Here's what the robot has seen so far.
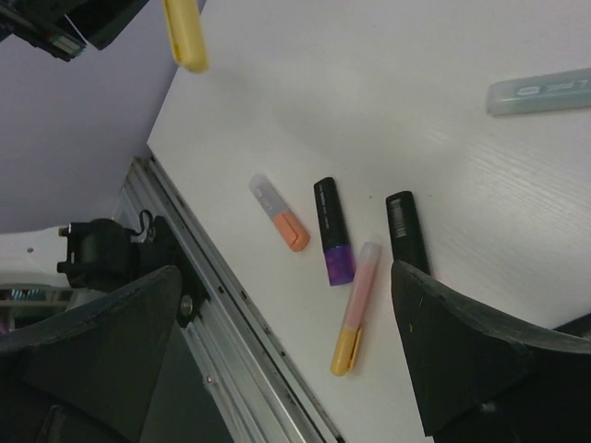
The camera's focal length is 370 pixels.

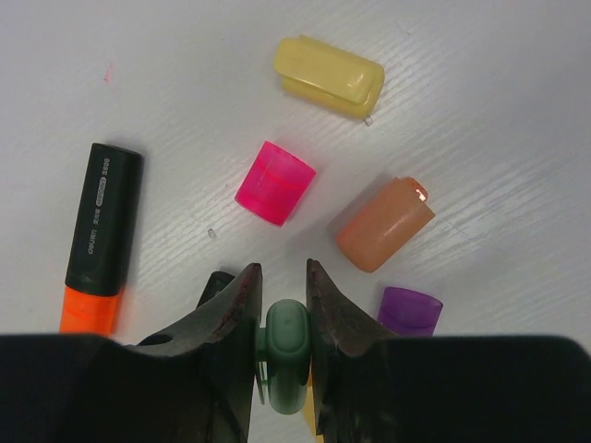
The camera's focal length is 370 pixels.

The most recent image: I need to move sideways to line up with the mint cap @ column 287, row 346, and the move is 0.2cm to the right.
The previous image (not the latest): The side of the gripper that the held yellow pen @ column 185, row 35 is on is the left.
